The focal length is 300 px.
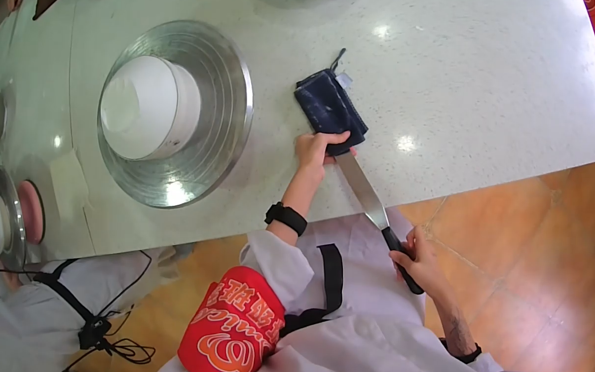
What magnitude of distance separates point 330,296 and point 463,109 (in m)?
0.419

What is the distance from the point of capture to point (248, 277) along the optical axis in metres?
0.345

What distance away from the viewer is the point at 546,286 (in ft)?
4.184

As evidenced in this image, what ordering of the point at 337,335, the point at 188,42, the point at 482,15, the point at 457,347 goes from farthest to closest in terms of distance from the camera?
the point at 482,15 → the point at 188,42 → the point at 457,347 → the point at 337,335

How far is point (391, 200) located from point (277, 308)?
0.309 metres

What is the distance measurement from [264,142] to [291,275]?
0.284 m

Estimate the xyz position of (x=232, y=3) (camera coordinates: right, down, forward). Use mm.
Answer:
(-147, -371, 535)

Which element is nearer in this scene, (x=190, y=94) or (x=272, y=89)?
(x=190, y=94)

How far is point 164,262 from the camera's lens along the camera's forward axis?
105.2 centimetres

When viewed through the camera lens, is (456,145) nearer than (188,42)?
No

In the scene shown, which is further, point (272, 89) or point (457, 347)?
point (272, 89)

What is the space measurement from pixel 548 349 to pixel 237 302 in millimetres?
2231

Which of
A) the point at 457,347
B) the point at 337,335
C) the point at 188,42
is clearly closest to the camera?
the point at 337,335

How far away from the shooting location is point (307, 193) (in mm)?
450

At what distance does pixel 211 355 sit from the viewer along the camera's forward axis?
24.7 cm

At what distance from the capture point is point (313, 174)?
458 mm

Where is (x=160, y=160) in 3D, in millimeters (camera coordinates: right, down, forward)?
(-218, -39, 444)

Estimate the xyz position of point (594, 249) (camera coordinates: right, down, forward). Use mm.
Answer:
(1894, 417, 1209)

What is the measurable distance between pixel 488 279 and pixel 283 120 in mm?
1448

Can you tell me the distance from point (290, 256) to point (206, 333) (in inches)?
5.31

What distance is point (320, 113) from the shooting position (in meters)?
0.516

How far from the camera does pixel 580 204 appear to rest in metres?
1.194

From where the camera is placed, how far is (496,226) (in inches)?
50.80
